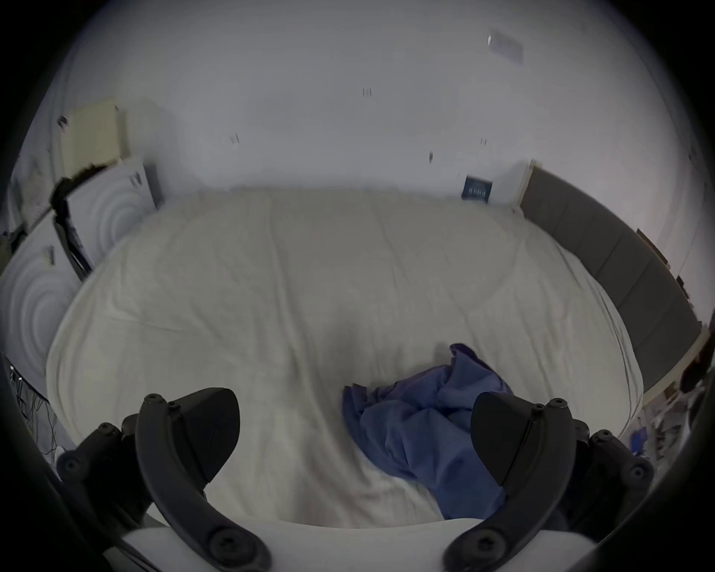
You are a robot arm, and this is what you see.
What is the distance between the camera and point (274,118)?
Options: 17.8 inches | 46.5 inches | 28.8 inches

28.8 inches

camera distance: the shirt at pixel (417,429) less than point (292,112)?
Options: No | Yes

Yes

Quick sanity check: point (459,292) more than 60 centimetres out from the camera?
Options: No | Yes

No

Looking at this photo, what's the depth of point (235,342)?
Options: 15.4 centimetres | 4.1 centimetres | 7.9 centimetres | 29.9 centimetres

29.9 centimetres

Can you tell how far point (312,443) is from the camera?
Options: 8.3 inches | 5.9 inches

8.3 inches

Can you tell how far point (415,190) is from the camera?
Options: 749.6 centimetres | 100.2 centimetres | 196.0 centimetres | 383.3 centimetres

100.2 centimetres

